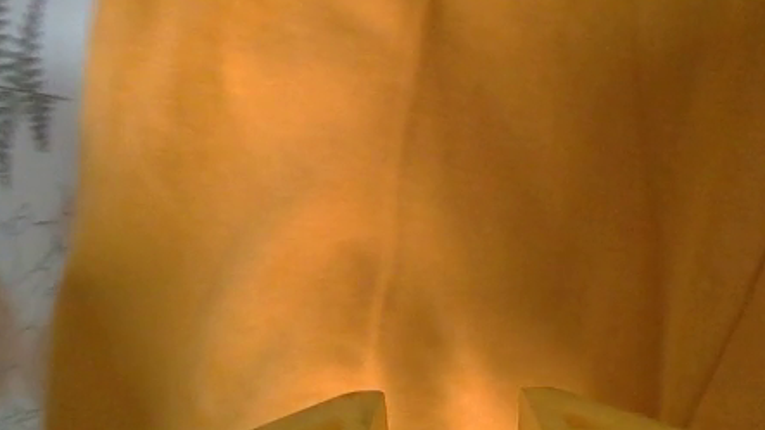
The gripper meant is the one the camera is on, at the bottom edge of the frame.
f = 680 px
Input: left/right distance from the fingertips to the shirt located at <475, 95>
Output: 5 mm right
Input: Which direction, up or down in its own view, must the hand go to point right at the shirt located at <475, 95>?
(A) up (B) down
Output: (A) up
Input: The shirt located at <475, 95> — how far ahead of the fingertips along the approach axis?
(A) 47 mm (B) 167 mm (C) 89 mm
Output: (A) 47 mm
